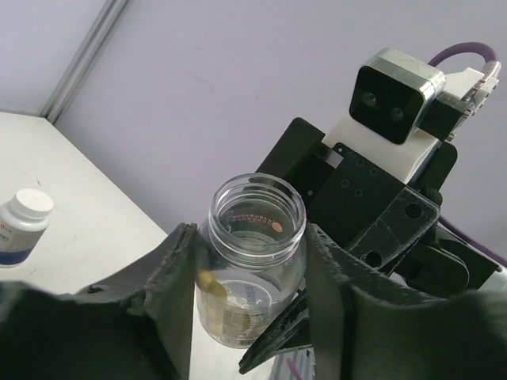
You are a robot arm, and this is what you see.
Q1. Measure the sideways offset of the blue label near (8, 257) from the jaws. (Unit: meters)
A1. Close to 0.281 m left.

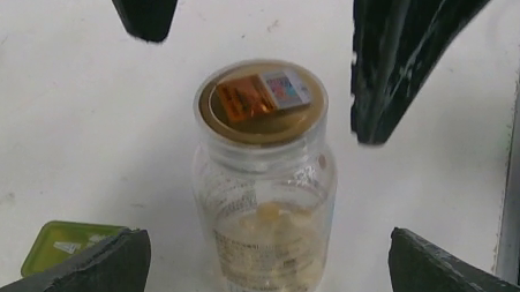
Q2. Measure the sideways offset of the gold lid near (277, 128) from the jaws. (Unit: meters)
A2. Close to 0.003 m right.

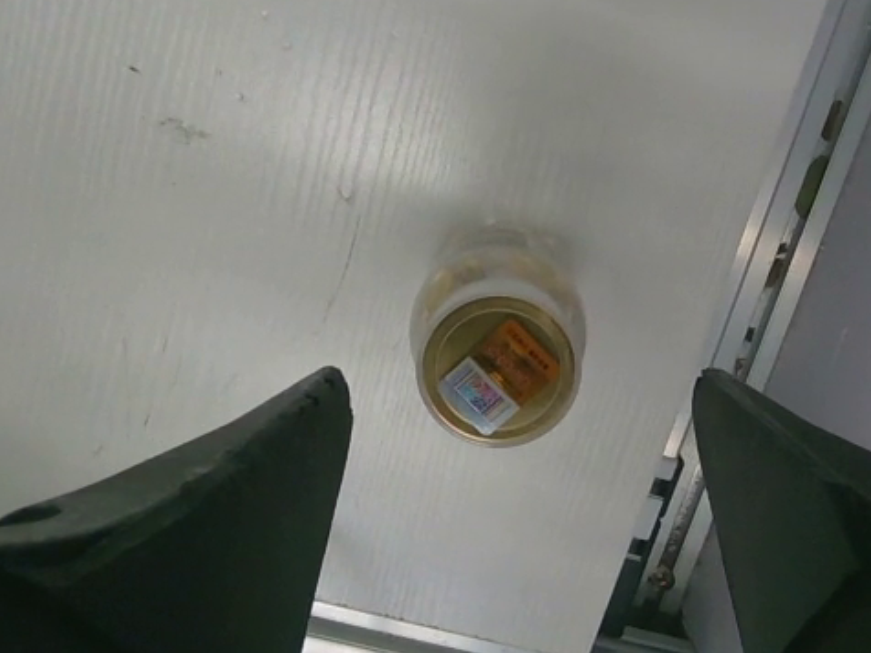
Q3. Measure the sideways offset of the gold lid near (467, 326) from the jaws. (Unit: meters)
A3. Close to 0.013 m left.

